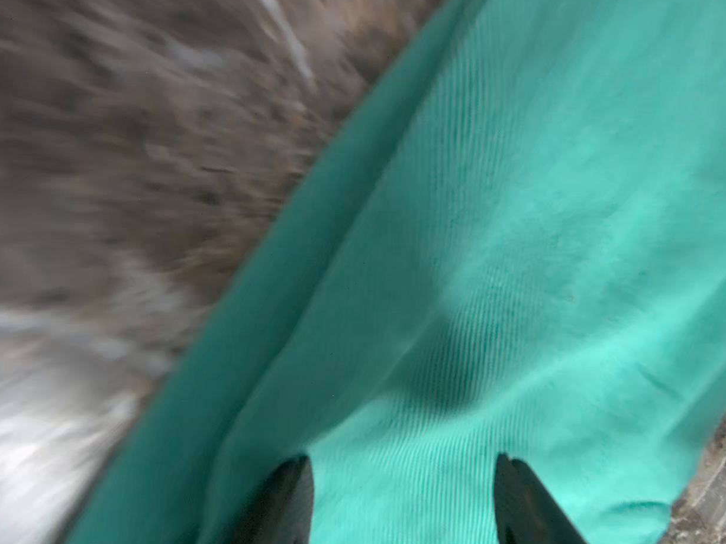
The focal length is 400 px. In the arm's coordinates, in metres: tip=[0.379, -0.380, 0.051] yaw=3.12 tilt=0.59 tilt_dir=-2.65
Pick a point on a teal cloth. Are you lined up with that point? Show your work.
Teal cloth: pixel (637, 61)
Going straight down, the gripper lands at: (363, 427)
Offset right in the picture ≈ 0.064 m
Offset up in the picture ≈ 0.093 m
Picture right, in the arm's axes = (cos(yaw), sin(yaw)) = (cos(3.12), sin(3.12)) = (-1.000, 0.022)
Picture up, in the arm's axes = (-sin(yaw), cos(yaw)) = (-0.022, -1.000)
Move = offset right × picture right + offset up × picture up = 0.064 × (-1.000, 0.022) + 0.093 × (-0.022, -1.000) = (-0.066, -0.092) m
Target = tip + move = (0.379, -0.380) + (-0.066, -0.092) = (0.313, -0.472) m
Length of the move = √((-0.066)² + (-0.092)²) = 0.113 m
Lined up (within 0.02 m)? 0.113 ≥ 0.02, so no
